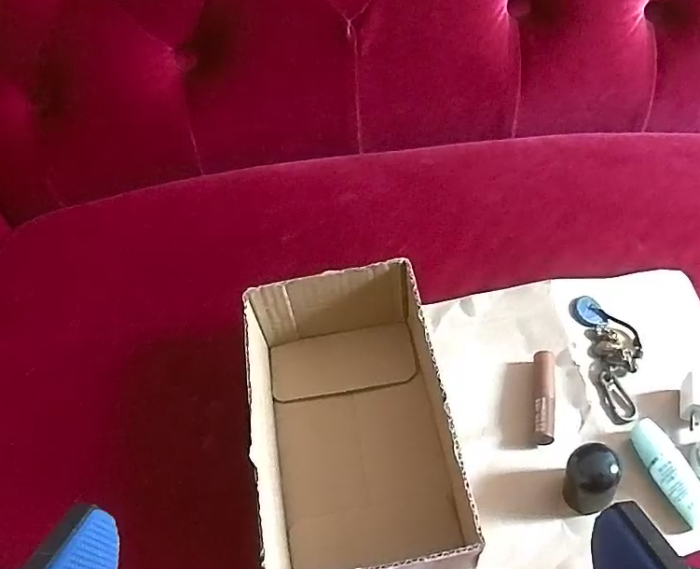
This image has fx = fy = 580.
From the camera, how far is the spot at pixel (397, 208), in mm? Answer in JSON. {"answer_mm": 539}
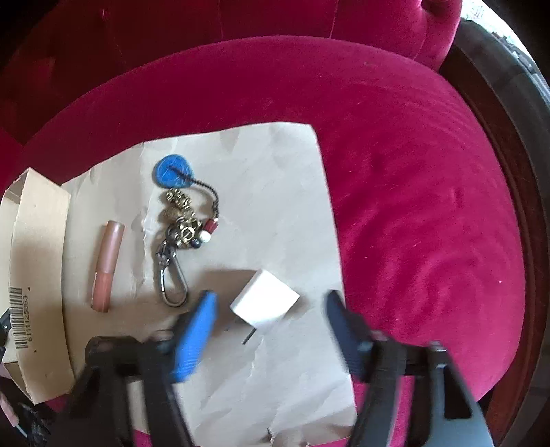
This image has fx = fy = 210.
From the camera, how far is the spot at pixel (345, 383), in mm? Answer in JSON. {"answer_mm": 116}
